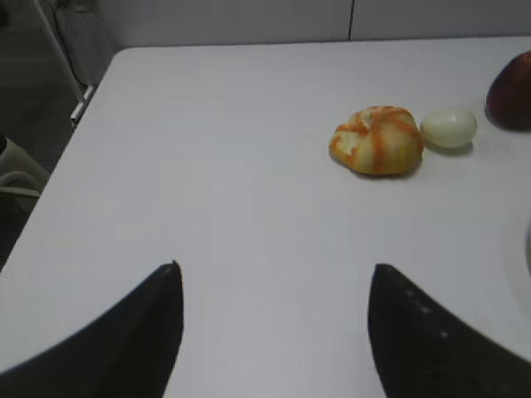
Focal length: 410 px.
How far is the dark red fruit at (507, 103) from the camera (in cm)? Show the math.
Real span ≈ 8.2 cm
Edges: (507, 65), (507, 129)
Span in pixels = 129 − 65 = 64 px
Distance from the camera = focal length × real span ÷ span in pixels = 410 × 8.2 ÷ 64 = 52.5 cm
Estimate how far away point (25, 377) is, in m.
0.065
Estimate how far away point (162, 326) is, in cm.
10.0
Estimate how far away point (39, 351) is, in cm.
35.4
